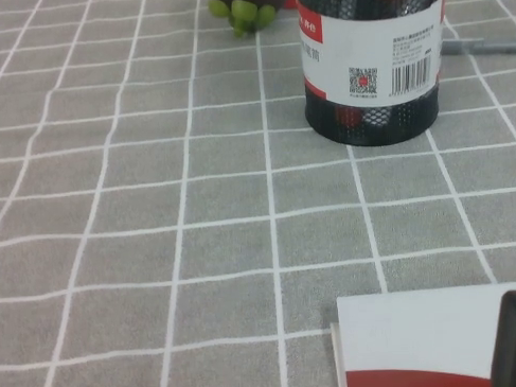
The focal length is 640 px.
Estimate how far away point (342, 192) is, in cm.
34.5
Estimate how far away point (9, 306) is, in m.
0.302
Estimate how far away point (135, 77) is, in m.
0.462
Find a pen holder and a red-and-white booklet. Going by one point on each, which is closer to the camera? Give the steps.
Pen holder: at (371, 56), depth ≈ 34.0 cm
Red-and-white booklet: at (424, 364), depth ≈ 25.5 cm
Comparison: 25.5 < 34.0
Answer: red-and-white booklet
